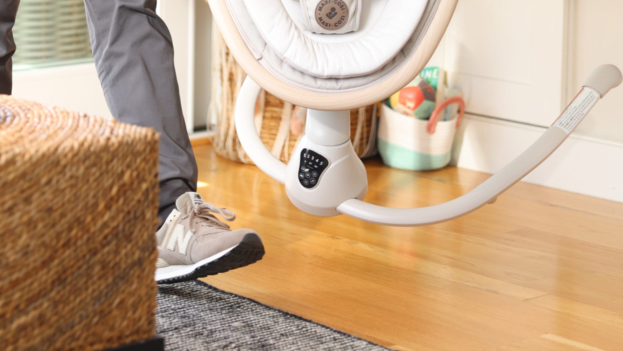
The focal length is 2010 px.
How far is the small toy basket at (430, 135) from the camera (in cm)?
463.2
